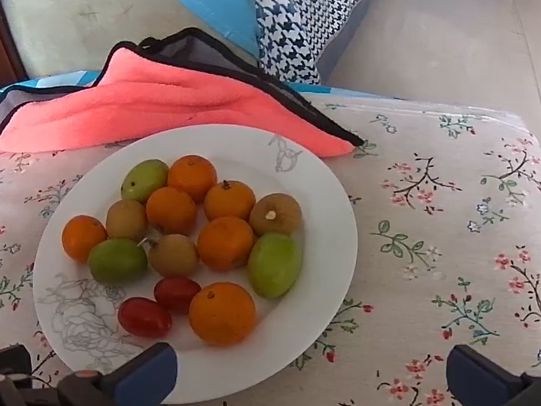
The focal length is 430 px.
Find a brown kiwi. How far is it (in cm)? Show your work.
Location: (277, 213)
Edge pixels: (249, 215), (301, 213)
Apparent size = √((301 - 249)² + (215 - 213)²) = 52 px
Physical size ≈ 2.9 cm
Distance = focal length × physical size / apparent size = 430 × 2.9 / 52 = 24.0 cm
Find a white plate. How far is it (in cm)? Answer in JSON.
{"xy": [77, 311], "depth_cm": 21.7}
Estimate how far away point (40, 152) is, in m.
0.314
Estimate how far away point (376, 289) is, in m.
0.243
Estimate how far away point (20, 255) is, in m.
0.250
